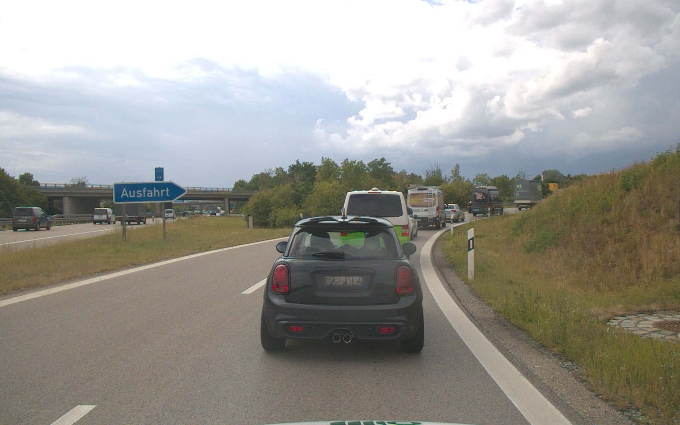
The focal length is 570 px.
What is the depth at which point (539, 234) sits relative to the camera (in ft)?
67.6

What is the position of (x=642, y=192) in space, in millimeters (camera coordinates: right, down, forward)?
(9057, -481, 17442)

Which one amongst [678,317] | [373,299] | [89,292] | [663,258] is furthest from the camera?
[663,258]

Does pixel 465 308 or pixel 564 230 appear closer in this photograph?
pixel 465 308

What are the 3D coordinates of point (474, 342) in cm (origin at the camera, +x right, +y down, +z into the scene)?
(153, 151, 679)

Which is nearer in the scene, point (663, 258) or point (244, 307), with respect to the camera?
point (244, 307)

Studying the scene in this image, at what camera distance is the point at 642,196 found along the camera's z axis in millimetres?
17201

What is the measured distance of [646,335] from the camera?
22.8 feet

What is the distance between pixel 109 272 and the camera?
517 inches

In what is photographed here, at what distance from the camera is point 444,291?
34.6ft

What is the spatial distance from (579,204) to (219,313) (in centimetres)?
1753

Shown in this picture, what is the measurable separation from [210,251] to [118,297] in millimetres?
9113

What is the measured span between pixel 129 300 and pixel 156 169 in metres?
19.9

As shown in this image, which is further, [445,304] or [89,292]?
[89,292]

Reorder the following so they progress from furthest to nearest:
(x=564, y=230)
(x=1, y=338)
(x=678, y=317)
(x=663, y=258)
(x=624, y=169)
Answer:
1. (x=624, y=169)
2. (x=564, y=230)
3. (x=663, y=258)
4. (x=678, y=317)
5. (x=1, y=338)

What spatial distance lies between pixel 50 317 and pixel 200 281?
405cm

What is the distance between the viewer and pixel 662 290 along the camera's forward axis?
9.70 meters

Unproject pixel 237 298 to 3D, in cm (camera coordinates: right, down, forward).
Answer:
(-186, 145, 981)

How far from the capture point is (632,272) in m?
11.8

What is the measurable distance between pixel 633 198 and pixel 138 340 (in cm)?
1555

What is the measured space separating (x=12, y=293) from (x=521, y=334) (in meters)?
8.51

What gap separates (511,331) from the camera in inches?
302

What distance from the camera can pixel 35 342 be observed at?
655 centimetres
